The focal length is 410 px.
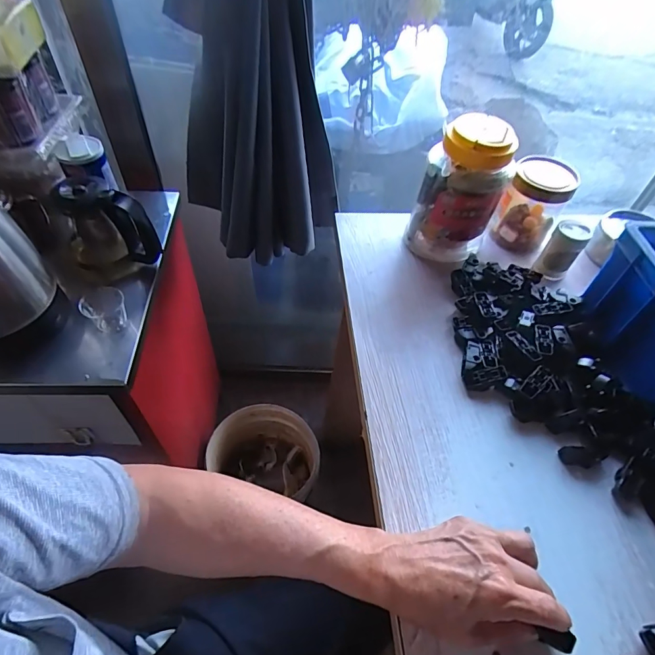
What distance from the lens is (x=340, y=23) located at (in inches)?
34.18

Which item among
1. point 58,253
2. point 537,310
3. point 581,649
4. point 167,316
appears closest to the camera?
point 581,649

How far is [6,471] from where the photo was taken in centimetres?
26.1

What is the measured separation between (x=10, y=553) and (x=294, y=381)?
1.09 meters

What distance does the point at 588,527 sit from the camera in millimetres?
388

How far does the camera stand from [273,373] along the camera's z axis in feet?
4.36

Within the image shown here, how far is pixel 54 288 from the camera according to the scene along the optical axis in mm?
566

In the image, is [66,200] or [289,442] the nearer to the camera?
[66,200]

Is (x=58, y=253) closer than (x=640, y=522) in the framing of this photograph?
No

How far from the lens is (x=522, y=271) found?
59.6 cm

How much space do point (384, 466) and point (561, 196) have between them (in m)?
0.44

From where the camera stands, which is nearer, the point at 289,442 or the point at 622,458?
the point at 622,458

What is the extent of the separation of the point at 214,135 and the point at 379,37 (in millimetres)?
392

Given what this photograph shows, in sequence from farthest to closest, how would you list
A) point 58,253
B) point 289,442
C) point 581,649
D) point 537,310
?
point 289,442 → point 58,253 → point 537,310 → point 581,649

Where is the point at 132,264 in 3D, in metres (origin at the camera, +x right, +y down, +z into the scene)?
(-0.297, -0.092, 0.636)

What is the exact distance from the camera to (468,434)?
17.61 inches

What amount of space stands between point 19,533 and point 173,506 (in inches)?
4.32

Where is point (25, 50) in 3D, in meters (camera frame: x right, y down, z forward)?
(-0.362, -0.327, 0.523)

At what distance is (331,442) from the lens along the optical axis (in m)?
1.15

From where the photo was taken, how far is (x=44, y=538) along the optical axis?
25.4 centimetres

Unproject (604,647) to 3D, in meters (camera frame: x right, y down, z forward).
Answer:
(0.231, 0.268, 0.326)

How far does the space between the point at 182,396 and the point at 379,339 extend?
0.81 metres

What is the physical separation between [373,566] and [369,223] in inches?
19.68
